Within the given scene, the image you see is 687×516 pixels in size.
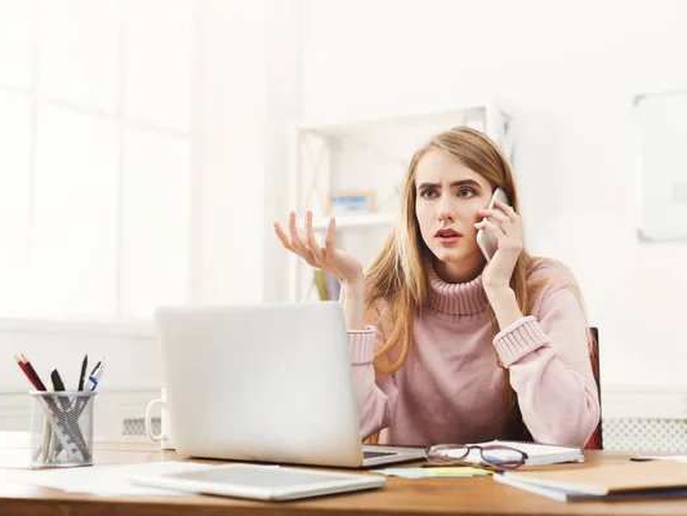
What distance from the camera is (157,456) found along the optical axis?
131 cm

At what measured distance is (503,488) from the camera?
903mm

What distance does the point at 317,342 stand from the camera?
3.64 feet

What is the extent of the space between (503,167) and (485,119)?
1224mm

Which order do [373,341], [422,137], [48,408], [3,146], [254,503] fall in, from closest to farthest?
[254,503]
[48,408]
[373,341]
[3,146]
[422,137]

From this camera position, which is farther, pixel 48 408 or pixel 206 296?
pixel 206 296

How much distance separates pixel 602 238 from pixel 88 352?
5.49ft

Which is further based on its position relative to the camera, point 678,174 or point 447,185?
point 678,174

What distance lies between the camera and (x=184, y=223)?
3.47 m

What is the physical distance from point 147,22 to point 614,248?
5.99 feet

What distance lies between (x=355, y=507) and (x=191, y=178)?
9.29 ft

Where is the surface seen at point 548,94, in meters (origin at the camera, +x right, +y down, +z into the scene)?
(0.69, -0.55, 3.13)

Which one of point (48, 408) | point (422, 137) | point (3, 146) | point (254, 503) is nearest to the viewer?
point (254, 503)

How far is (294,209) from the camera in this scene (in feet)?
11.0

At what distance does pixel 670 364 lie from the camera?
9.50ft

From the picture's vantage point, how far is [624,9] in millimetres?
3044

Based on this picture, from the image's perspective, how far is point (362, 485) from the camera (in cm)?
89

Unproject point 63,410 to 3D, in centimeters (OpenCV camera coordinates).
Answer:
(-36, 20, 120)

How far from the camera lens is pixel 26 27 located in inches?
114

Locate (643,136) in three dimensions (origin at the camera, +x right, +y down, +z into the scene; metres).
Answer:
(0.95, -0.39, 2.96)

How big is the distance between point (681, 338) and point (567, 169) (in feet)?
2.13

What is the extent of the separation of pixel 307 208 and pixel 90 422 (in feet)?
7.37

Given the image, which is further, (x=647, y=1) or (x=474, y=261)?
(x=647, y=1)
